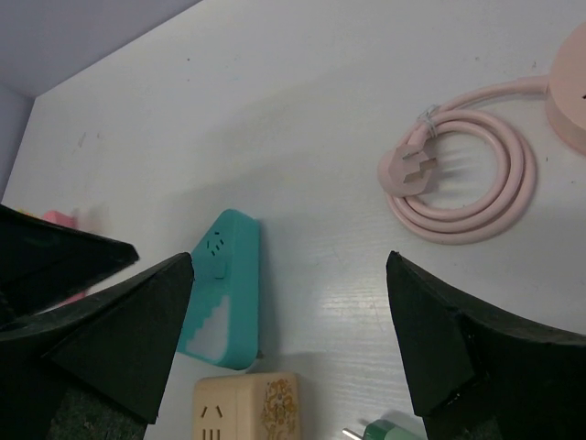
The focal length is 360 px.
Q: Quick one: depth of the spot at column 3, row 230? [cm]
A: Approximately 20.3 centimetres.
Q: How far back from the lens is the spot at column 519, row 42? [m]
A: Approximately 0.269 metres.
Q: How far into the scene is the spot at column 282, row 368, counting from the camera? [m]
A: Approximately 0.286 metres.
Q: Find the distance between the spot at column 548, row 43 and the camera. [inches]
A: Approximately 10.2 inches.
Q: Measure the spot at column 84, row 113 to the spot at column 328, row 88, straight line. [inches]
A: Approximately 19.1 inches.
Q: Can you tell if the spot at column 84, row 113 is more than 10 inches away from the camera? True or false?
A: True.
